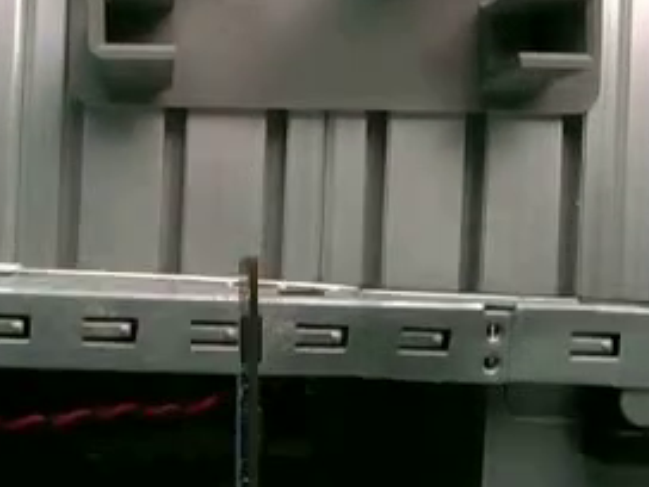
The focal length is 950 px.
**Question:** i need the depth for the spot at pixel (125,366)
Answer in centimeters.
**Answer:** 19.2cm

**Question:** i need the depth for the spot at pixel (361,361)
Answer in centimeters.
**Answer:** 20.3cm

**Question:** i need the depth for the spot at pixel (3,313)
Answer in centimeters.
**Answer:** 18.7cm

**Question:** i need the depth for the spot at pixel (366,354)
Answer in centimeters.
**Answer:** 20.3cm

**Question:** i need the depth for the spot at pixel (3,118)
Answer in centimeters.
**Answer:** 35.1cm

